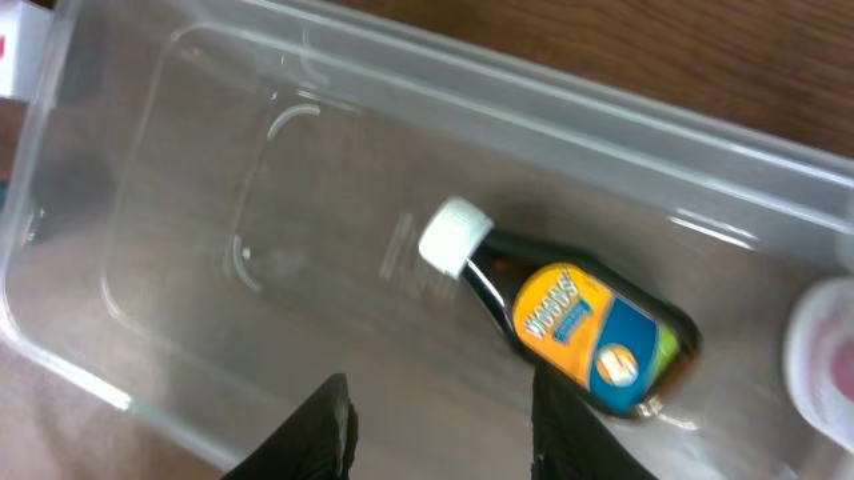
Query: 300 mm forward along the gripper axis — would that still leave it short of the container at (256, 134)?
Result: no
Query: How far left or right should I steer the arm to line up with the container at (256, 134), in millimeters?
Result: 90 to the left
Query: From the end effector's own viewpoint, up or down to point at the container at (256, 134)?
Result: up
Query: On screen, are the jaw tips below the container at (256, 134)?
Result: yes
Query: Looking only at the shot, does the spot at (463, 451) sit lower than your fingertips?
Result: yes
